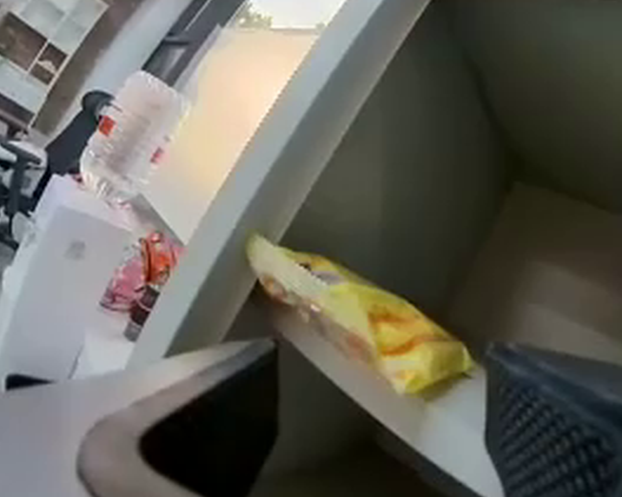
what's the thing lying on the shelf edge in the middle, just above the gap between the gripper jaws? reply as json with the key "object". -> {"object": "yellow plastic packet"}
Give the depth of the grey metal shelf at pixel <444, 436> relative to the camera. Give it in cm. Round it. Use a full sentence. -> The camera is separated from the grey metal shelf at pixel <444, 436> by 14 centimeters.
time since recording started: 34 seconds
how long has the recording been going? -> it's been going for 34 seconds.
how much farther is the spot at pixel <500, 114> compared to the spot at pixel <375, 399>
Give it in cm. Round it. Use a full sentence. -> Taking the spot at pixel <375, 399> as the reference, the spot at pixel <500, 114> is farther away by 12 centimeters.
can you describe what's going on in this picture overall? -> a tilted close-up view shows a gripper's dark jaws reaching toward a shelf unit with a shiny wrapped packet on it. off to the left there's a bright room with a big clear plastic bottle, a white box-like object and some colourful packaging.
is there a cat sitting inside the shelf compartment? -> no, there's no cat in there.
